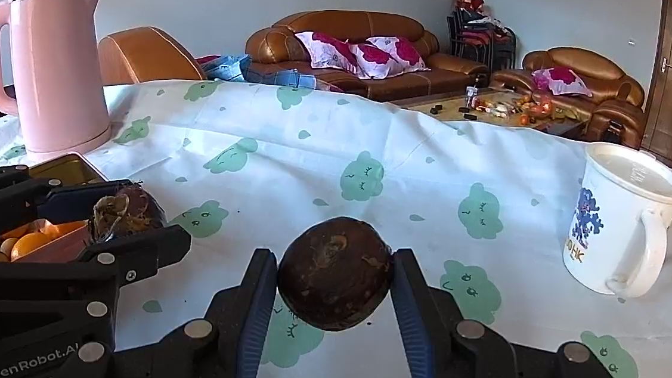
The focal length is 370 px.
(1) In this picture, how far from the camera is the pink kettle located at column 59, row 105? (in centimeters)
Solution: ~36.6 centimeters
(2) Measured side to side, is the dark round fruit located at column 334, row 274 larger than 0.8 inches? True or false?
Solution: True
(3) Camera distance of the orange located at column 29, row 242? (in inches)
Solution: ~7.4 inches
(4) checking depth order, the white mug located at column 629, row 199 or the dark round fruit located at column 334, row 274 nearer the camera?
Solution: The dark round fruit
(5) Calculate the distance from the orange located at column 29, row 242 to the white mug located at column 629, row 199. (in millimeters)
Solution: ~414 millimeters
